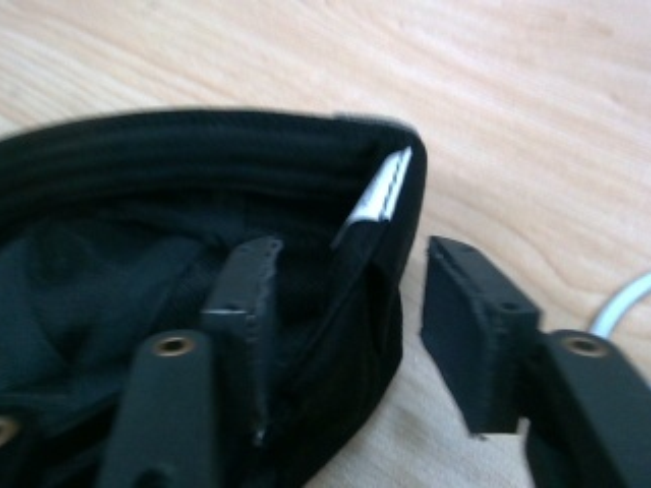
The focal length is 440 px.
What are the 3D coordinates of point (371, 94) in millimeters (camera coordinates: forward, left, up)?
(223, -23, 75)

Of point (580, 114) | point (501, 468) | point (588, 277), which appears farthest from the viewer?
point (580, 114)

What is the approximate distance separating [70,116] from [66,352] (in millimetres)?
142

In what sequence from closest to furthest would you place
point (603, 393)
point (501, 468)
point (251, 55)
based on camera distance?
point (603, 393), point (501, 468), point (251, 55)

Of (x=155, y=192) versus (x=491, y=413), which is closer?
(x=491, y=413)

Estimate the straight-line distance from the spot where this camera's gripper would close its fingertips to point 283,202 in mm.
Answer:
69

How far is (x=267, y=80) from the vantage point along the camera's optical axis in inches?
9.18

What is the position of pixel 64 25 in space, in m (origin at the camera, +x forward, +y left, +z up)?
(0.275, 0.166, 0.139)

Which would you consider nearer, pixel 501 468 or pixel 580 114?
pixel 501 468

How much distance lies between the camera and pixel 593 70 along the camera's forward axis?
0.225m

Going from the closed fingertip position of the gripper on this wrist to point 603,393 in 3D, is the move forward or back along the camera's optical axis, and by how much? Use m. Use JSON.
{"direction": "back", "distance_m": 0.053}

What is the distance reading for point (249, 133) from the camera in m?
0.159

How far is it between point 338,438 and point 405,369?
0.039 metres

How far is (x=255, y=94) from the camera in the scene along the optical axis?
0.747 ft

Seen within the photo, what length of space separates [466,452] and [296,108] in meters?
0.166

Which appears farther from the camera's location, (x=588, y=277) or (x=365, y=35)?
(x=365, y=35)

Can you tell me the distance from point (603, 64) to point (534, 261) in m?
0.131

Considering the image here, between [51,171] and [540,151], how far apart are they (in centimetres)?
20.5

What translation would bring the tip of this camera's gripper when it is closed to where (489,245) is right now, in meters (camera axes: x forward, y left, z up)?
(0.060, -0.057, 0.006)

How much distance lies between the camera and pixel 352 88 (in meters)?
0.226

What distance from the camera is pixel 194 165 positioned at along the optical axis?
0.168 metres

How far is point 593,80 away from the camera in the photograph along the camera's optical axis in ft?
0.723

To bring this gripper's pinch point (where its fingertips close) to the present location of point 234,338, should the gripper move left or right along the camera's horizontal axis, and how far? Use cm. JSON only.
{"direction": "left", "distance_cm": 2.1}

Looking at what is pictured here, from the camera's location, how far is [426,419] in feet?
0.456

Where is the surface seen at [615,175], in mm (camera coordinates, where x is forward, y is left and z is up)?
(188, -122, 29)

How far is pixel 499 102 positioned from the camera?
0.215 m

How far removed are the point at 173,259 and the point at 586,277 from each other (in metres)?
0.153
